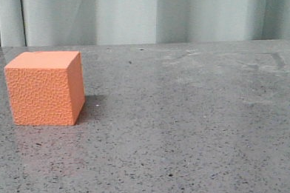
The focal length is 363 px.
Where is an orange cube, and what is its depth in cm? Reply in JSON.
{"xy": [44, 88], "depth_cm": 34.5}
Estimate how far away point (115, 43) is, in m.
0.663
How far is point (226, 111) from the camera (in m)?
0.385
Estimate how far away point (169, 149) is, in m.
0.315
